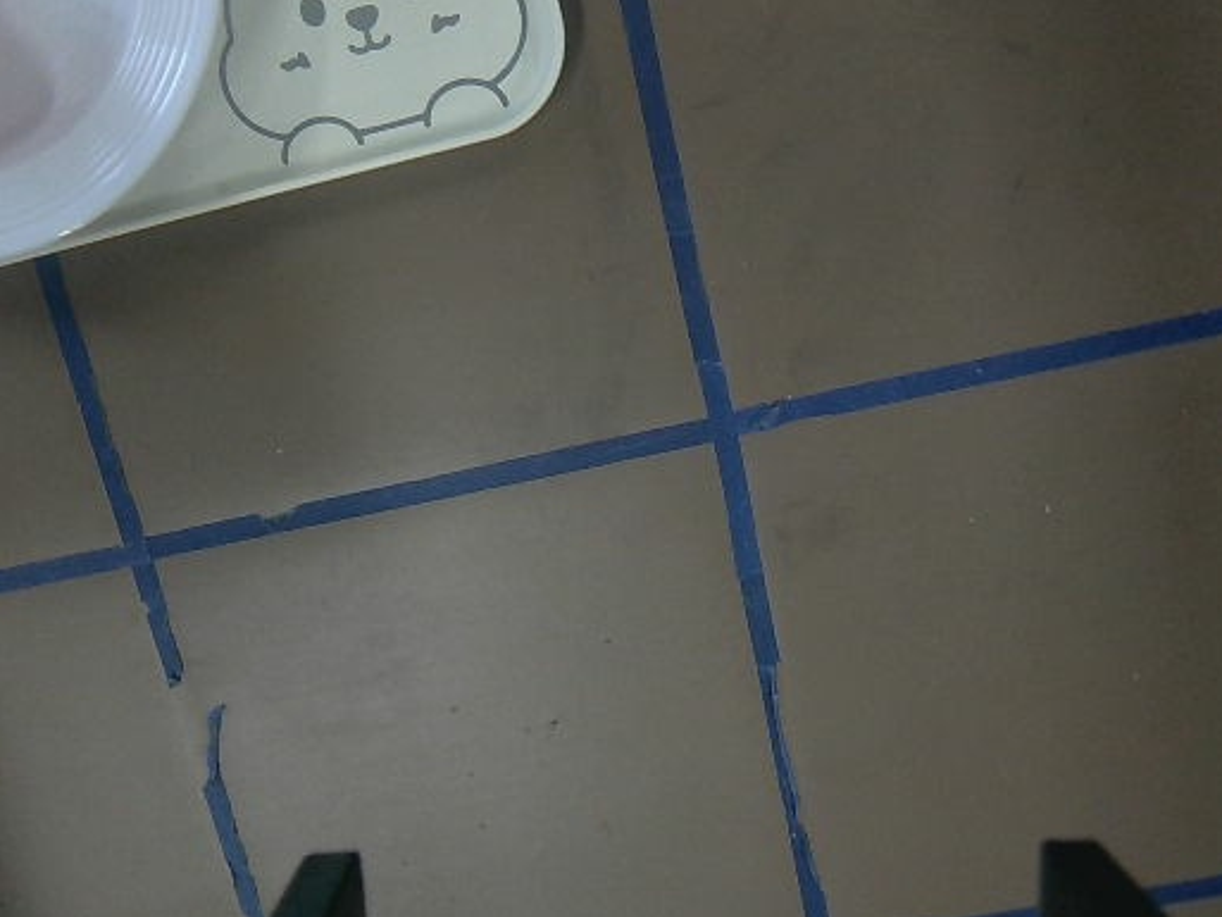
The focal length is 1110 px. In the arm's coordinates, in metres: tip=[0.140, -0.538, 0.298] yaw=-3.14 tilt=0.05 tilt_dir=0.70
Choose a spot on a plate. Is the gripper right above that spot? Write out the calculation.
Plate: pixel (79, 5)
Going straight down, the gripper lands at: (672, 513)
Offset right in the image ≈ -0.214 m
Offset up in the image ≈ 0.196 m
Image right, in the arm's axes = (cos(yaw), sin(yaw)) = (cos(-3.14), sin(-3.14)) = (-1.000, -0.002)
Image up, in the arm's axes = (-sin(yaw), cos(yaw)) = (0.002, -1.000)
Move = offset right · image right + offset up · image up = -0.214 · (-1.000, -0.002) + 0.196 · (0.002, -1.000) = (0.214, -0.196) m
New position = tip + move = (0.140, -0.538) + (0.214, -0.196) = (0.354, -0.734) m
Distance to move = √(0.214² + (-0.196)²) = 0.290 m
Lined up (within 0.02 m)? 0.290 ≥ 0.02, so no
